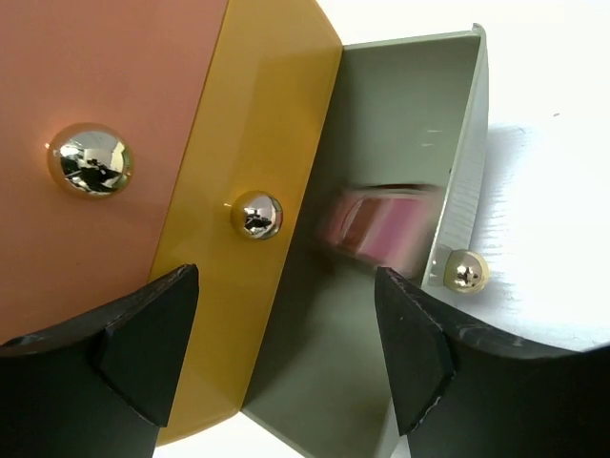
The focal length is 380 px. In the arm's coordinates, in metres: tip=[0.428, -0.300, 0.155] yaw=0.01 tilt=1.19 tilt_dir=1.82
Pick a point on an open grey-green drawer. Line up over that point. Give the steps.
Open grey-green drawer: pixel (381, 124)
Where the gripper would land: (337, 285)
Error right in the picture ≈ 0.029 m
Error up in the picture ≈ 0.082 m
Picture right, in the arm's axes = (cos(yaw), sin(yaw)) = (cos(0.01), sin(0.01)) = (1.000, 0.010)
Picture up, in the arm's axes = (-sin(yaw), cos(yaw)) = (-0.010, 1.000)
Move = error right · picture right + error up · picture up = 0.029 · (1.000, 0.010) + 0.082 · (-0.010, 1.000) = (0.028, 0.082) m
Goal = tip + move = (0.428, -0.300) + (0.028, 0.082) = (0.456, -0.218) m
Length of the move = √(0.028² + 0.082²) = 0.087 m
Already lined up (within 0.02 m)? 0.087 ≥ 0.02, so no
